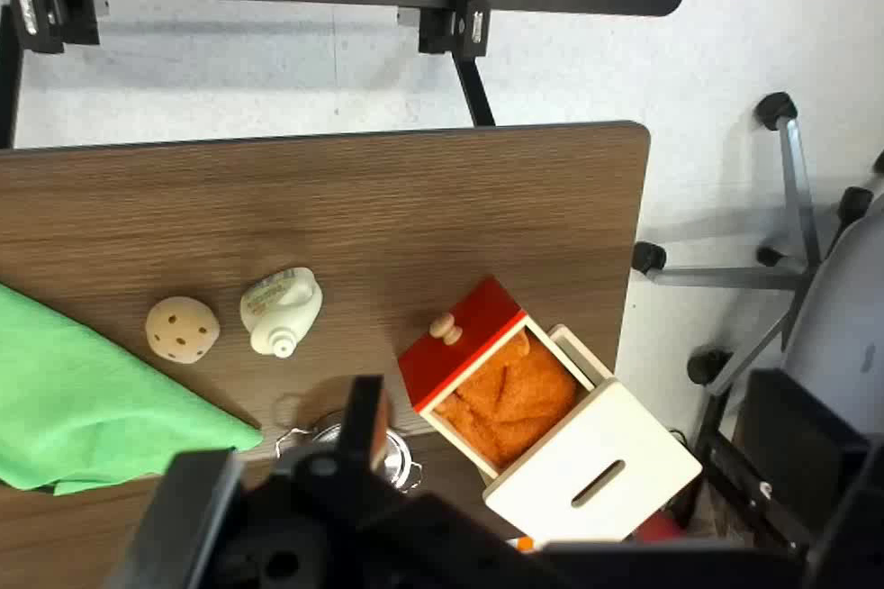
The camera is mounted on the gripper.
Width-wise, the spotted tan ball seen at (184, 330) comes in at 5 cm.
Judging by eye, the cream detergent bottle seen at (283, 310) is 48 cm from the camera.
The real-world distance between the cream detergent bottle seen at (283, 310) and the red-fronted wooden box seen at (582, 450) is approximately 25 cm.
A string stretched from the brown wood-grain table seen at (420, 198) to the spotted tan ball seen at (184, 330) would measure 21 cm.
